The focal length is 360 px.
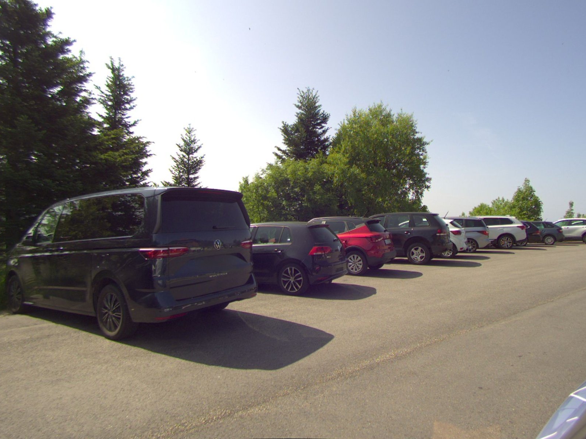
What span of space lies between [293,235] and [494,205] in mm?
32492

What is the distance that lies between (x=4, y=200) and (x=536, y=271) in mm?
14115

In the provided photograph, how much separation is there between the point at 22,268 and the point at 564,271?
41.1ft

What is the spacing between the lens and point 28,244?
588 cm

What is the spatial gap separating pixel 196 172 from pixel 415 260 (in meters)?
14.1

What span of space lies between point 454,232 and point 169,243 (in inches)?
476

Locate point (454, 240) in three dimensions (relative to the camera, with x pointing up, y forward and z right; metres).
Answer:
(-0.74, 13.68, 6.06)

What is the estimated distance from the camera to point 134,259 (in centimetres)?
429

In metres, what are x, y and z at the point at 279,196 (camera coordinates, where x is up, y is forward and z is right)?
(1.15, 18.65, -0.66)

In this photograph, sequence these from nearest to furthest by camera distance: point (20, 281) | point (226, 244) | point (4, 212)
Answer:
point (226, 244) → point (20, 281) → point (4, 212)

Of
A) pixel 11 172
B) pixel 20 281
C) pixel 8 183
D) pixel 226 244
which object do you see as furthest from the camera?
pixel 11 172

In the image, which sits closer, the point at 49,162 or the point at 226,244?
the point at 226,244

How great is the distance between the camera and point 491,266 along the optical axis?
36.3ft

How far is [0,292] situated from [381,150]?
1958cm

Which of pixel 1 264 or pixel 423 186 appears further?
pixel 423 186

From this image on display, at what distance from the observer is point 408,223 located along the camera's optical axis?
482 inches

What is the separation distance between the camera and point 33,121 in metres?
9.38

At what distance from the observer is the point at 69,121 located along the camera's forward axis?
1044cm

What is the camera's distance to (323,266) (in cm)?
695

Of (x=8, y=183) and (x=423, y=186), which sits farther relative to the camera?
(x=423, y=186)

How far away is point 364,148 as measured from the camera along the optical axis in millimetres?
21212

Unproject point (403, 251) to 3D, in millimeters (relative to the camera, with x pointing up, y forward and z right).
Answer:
(-1047, 12260, 3718)

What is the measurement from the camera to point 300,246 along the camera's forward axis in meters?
7.14
